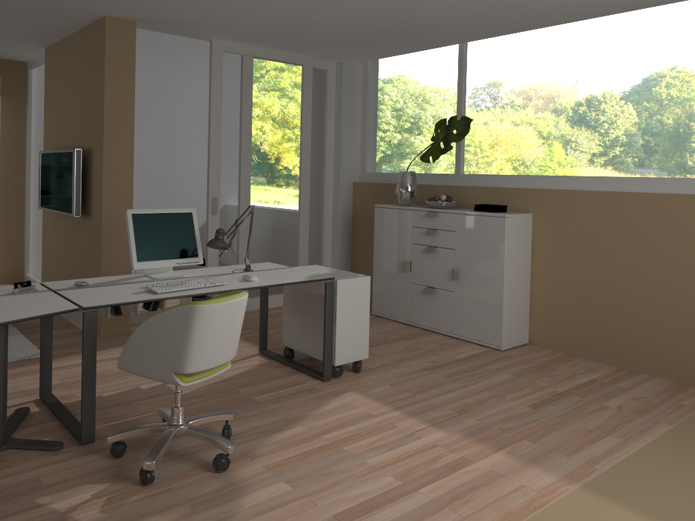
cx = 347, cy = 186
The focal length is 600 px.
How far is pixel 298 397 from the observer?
3.67 m

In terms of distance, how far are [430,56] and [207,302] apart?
4.09 metres

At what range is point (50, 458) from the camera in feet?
9.25

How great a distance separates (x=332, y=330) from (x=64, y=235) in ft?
10.3

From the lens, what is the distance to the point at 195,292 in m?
3.37

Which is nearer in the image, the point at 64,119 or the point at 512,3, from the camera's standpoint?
the point at 512,3

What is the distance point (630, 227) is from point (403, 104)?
267 cm

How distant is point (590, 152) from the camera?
4.71 metres

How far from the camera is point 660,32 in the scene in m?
4.32

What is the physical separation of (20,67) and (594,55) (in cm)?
628

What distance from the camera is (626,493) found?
2641mm

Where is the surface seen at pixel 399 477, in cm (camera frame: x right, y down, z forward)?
(24, 133, 272)

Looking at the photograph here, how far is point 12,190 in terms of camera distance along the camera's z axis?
7032 millimetres

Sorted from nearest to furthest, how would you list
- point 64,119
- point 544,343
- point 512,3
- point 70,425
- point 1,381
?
point 1,381 < point 70,425 < point 512,3 < point 544,343 < point 64,119

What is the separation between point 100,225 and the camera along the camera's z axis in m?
4.92

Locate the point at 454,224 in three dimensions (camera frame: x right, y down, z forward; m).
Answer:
(0.92, 0.32, 5.12)

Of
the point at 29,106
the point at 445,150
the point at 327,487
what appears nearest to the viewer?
the point at 327,487

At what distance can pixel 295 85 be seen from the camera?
6.26m

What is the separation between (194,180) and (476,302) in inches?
195

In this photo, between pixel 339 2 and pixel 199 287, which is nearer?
pixel 199 287

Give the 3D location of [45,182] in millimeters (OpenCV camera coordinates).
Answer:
(-2916, -44, 5761)

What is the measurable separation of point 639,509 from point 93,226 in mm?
4349

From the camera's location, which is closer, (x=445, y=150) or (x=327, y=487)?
(x=327, y=487)
